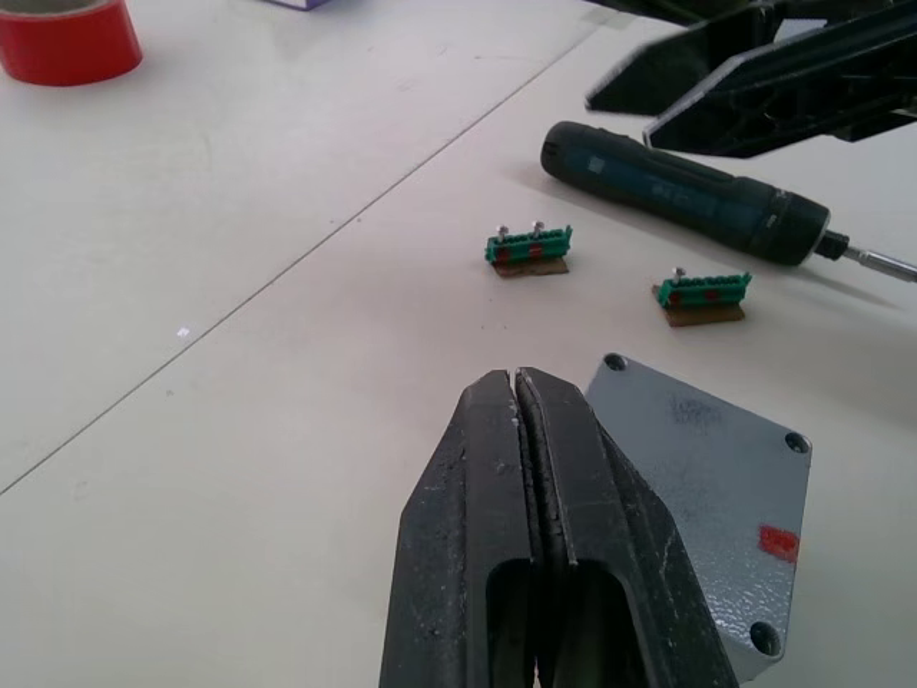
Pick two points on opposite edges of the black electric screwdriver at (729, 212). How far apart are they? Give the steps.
Real size ≈ 3.5 cm
Edges: (719, 241), (741, 179)
Apparent size = √((741 − 719)² + (241 − 179)²) = 66 px
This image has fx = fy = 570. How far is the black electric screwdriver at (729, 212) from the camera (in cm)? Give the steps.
Depth = focal length × real size / apparent size = 570 × 3.5 / 66 = 30.2 cm
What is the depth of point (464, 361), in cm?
26.1
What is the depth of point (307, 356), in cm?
25.7
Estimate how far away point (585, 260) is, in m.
0.32
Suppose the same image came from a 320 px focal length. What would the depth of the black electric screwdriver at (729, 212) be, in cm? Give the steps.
Depth = focal length × real size / apparent size = 320 × 3.5 / 66 = 17.0 cm
